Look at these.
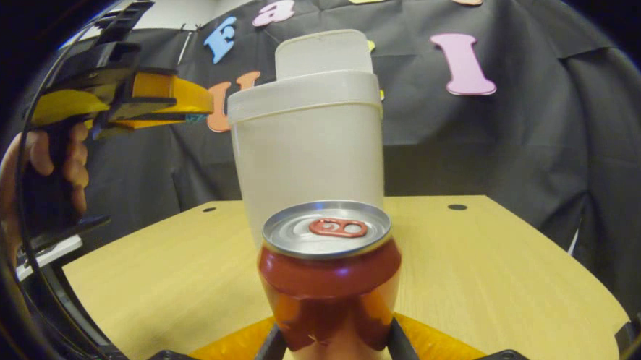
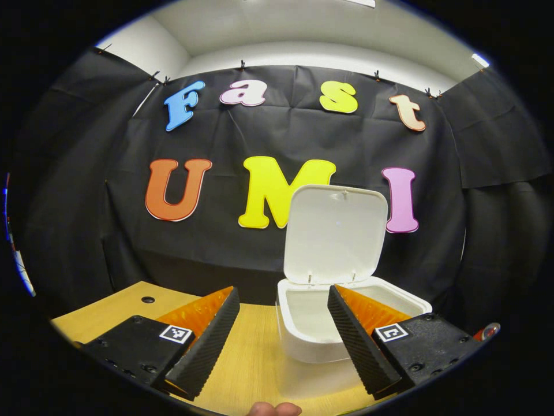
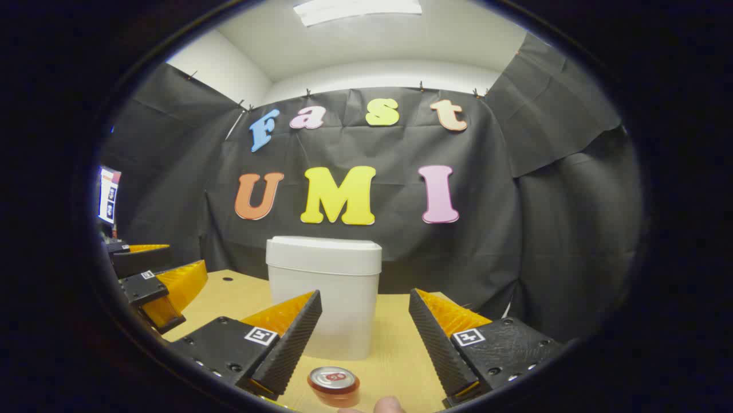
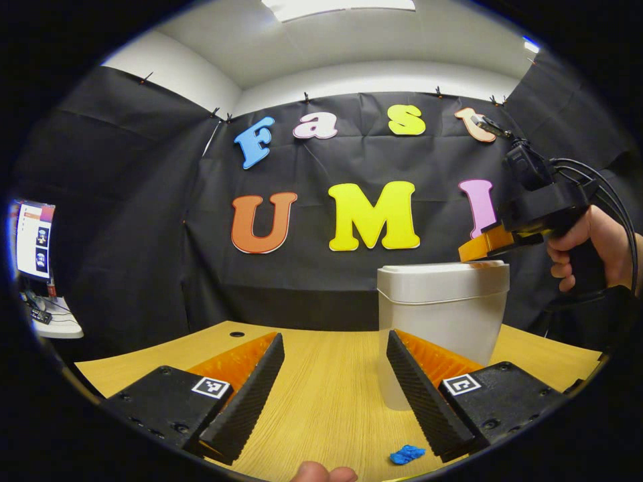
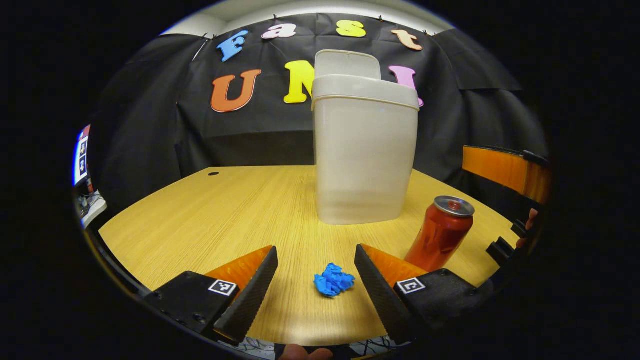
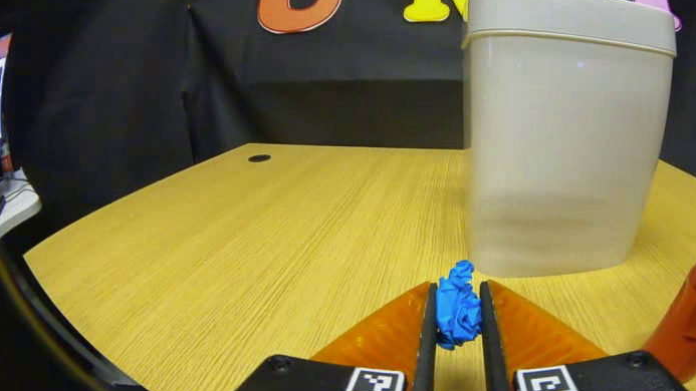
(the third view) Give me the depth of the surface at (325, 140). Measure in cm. 87.7 cm
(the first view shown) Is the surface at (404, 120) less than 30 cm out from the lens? no
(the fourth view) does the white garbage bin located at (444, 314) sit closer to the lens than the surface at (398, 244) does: yes
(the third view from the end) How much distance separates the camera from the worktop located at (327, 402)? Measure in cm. 27.6 cm
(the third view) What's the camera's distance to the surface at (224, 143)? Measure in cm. 92.3 cm
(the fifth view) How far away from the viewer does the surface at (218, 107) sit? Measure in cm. 62.4 cm
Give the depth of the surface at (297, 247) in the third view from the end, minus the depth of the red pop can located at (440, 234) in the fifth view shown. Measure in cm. 67.4 cm
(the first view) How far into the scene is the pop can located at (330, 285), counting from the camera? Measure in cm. 7.2 cm
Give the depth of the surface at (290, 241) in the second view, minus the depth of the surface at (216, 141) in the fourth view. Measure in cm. -69.0 cm
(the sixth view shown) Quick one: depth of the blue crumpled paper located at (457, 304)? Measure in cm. 12.6 cm
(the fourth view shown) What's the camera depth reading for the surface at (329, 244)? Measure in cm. 77.3 cm
